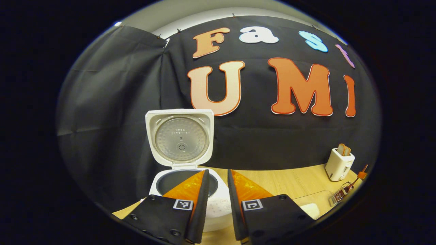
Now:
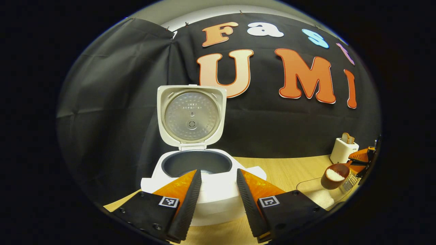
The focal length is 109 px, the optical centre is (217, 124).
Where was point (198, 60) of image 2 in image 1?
[188, 74]
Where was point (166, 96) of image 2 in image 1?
[154, 123]
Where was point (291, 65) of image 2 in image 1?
[285, 77]
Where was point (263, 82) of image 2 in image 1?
[254, 98]
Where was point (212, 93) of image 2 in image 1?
[199, 117]
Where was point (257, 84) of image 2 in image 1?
[248, 100]
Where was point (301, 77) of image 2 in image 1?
[295, 90]
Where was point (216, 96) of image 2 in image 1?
[203, 120]
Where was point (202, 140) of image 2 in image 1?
[193, 160]
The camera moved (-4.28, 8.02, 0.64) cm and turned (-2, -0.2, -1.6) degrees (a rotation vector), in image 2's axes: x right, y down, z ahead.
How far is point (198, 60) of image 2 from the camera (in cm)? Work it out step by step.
Same point in image 1: (188, 74)
Lens distortion: too large to triangulate
Depth ≈ 57.4 cm
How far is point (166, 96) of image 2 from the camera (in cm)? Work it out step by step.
Same point in image 1: (154, 123)
Lens distortion: too large to triangulate
Depth ≈ 31.8 cm
